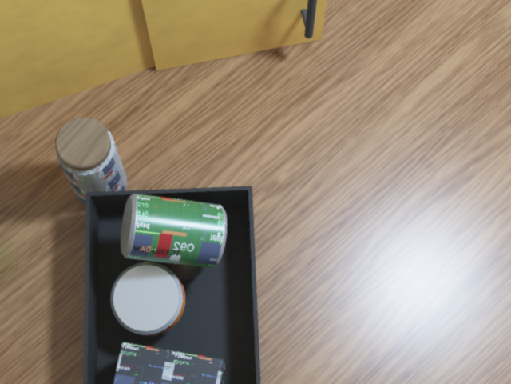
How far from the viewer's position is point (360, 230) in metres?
1.23

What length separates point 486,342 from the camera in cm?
118.0

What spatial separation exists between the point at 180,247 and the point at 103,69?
30.1 cm

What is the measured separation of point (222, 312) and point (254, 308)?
83 millimetres

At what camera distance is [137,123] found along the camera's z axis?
4.178 ft

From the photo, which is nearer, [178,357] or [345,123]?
[178,357]

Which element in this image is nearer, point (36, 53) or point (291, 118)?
point (36, 53)

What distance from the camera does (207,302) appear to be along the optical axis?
1.19 metres

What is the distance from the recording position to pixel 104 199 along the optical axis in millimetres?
1176

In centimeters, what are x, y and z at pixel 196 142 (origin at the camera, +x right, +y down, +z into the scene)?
(-7.8, -6.4, 126.5)

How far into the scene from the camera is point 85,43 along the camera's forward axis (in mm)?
1182

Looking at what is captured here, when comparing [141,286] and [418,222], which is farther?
[418,222]

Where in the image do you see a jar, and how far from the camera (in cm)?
(89, 158), 110.1 cm

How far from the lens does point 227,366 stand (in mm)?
1166

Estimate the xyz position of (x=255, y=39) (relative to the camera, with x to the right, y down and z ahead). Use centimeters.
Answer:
(-0.1, -20.0, 127.2)

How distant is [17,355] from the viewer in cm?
117.3

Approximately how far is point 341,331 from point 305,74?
1.144 feet

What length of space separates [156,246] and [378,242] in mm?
301
